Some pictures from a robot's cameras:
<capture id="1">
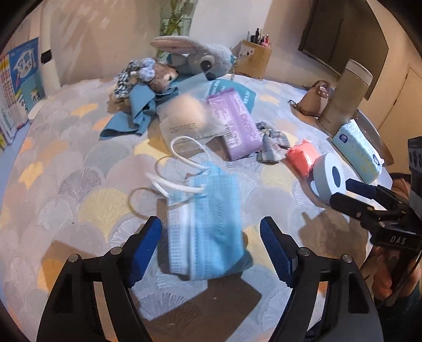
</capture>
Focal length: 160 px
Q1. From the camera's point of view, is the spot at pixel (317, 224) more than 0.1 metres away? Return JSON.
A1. {"estimate": true}

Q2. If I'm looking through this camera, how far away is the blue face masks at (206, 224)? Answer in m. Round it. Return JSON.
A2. {"estimate_m": 0.11}

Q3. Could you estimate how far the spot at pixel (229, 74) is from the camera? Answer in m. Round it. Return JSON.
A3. {"estimate_m": 0.37}

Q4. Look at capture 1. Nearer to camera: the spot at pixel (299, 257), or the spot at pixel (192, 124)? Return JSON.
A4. {"estimate": "spot at pixel (299, 257)"}

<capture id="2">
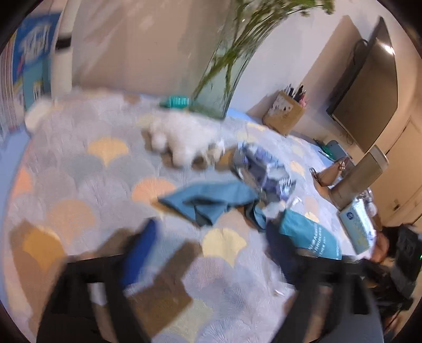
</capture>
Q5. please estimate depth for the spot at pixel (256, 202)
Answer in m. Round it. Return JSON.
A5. {"estimate_m": 0.20}

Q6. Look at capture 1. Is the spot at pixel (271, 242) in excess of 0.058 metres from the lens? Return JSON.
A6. {"estimate": true}

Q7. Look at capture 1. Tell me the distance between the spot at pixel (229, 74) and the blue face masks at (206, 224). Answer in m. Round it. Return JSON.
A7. {"estimate_m": 0.41}

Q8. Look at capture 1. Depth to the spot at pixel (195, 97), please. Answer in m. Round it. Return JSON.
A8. {"estimate_m": 0.18}

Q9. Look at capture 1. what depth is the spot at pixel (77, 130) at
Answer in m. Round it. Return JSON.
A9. {"estimate_m": 0.17}

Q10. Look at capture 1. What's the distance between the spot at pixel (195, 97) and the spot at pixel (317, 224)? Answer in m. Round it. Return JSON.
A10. {"estimate_m": 0.20}

